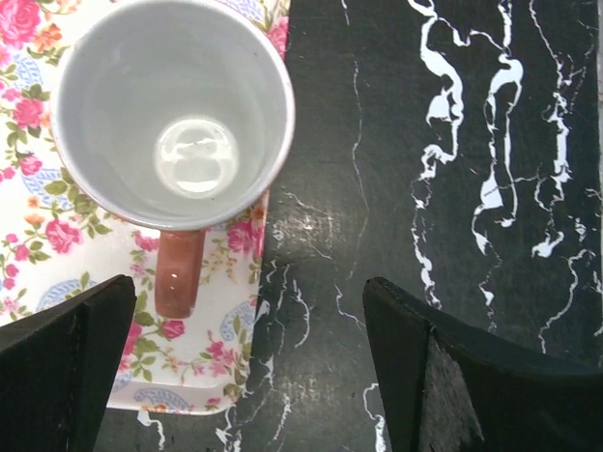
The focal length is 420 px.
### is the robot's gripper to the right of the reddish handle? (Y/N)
Y

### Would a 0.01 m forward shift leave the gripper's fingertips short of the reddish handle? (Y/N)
Y

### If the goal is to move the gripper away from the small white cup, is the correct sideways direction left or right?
right

